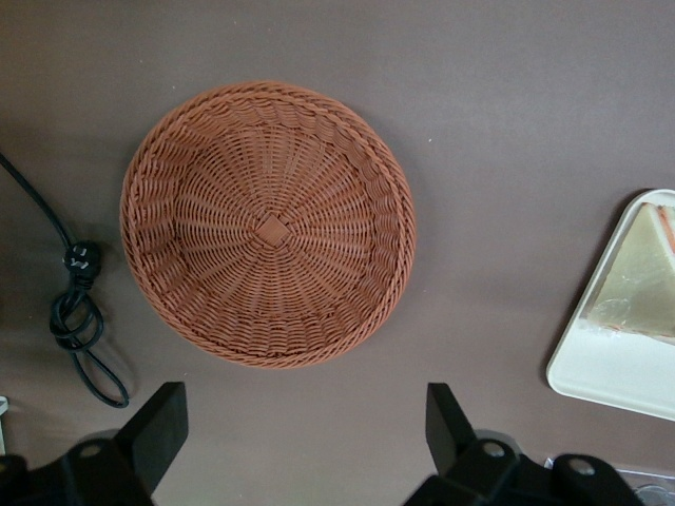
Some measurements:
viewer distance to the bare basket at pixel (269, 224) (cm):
44.5
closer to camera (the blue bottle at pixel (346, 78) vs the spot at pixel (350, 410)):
not in this picture
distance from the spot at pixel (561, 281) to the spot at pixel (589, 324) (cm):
6.6
